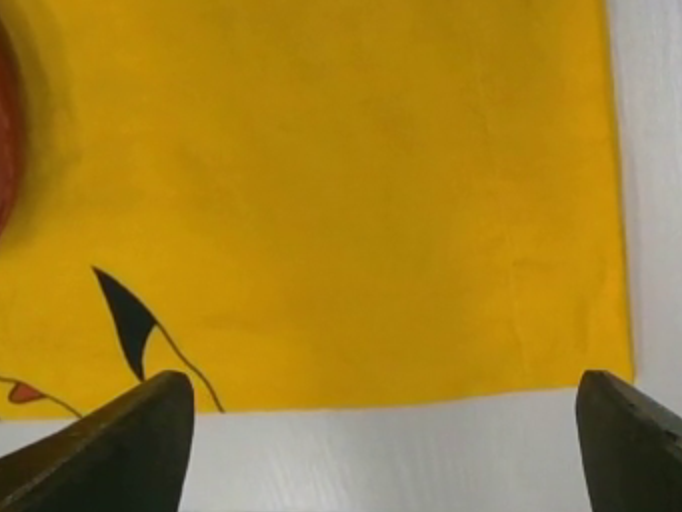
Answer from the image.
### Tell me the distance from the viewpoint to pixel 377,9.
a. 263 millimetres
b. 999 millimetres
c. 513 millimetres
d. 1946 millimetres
a

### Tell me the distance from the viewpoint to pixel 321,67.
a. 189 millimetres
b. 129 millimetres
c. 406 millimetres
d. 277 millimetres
d

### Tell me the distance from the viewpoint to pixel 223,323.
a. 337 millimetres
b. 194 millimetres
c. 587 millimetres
a

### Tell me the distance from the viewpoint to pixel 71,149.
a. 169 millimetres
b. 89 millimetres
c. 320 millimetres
c

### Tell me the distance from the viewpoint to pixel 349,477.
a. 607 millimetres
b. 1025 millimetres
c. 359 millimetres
c

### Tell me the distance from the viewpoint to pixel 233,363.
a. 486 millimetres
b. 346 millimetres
b

